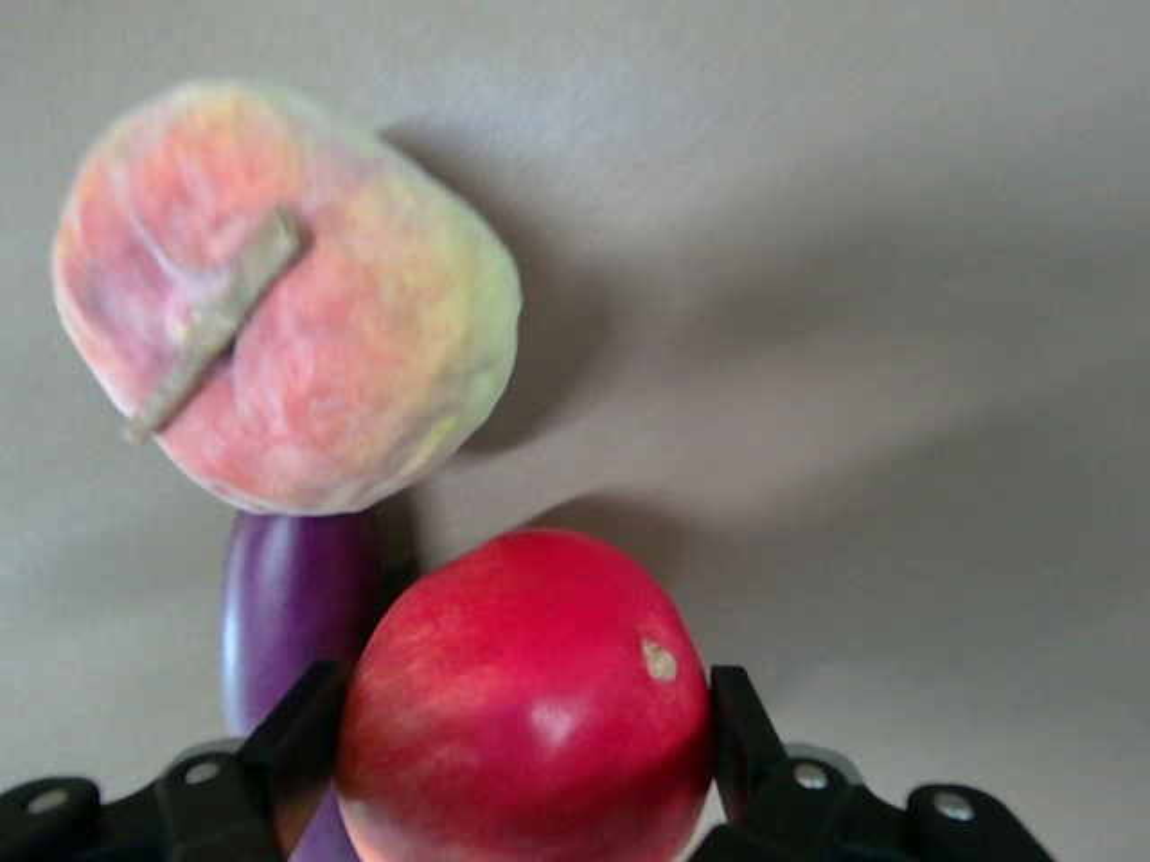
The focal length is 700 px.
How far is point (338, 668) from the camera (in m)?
0.15
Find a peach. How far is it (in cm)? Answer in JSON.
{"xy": [372, 358], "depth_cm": 11.0}
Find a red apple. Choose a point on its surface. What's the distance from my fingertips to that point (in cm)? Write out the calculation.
Where the fingertips would meet: pixel (533, 686), depth ≈ 16.4 cm
Red apple: pixel (529, 713), depth ≈ 11.8 cm
Forward = object depth − fingertip depth = 11.8 − 16.4 = -4.6 cm
Right of the fingertips ≈ 0.2 cm
Down from the fingertips ≈ -1.2 cm
Straight-line distance = √(forward² + right² + down²) = √((-4.6)² + 0.2² + (-1.2)²) = 4.8 cm
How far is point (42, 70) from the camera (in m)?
0.17
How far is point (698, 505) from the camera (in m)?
0.17
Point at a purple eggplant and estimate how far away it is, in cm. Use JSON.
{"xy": [306, 600], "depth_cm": 16.0}
